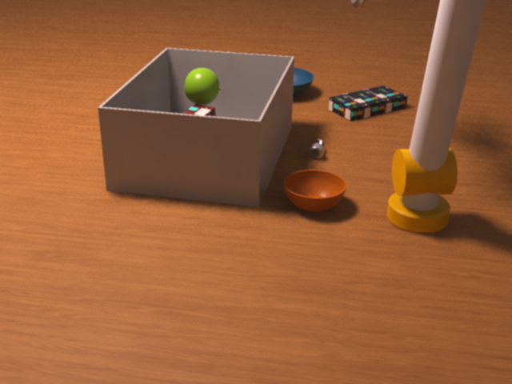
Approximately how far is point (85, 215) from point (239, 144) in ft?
1.006

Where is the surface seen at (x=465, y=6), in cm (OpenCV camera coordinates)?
(29.6, -26.3, 96.7)

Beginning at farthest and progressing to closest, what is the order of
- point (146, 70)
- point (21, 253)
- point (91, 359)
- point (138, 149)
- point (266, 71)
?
point (266, 71) → point (146, 70) → point (138, 149) → point (21, 253) → point (91, 359)

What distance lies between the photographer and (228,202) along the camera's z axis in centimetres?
127.7

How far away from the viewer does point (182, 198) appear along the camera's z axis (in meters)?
1.292

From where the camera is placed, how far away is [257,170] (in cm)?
123.4

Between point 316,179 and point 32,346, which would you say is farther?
point 316,179

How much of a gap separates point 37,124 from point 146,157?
47.6cm

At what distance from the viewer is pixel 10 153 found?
1.467 meters

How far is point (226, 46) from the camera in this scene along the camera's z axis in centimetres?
222.3

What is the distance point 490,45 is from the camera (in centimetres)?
226.6

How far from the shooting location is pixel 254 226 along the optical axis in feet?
3.957

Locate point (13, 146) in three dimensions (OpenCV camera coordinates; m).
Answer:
(-0.531, -0.099, 1.497)

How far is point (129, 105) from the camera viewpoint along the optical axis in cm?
137.9

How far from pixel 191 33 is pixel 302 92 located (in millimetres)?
738

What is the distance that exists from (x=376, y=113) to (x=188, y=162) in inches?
24.22
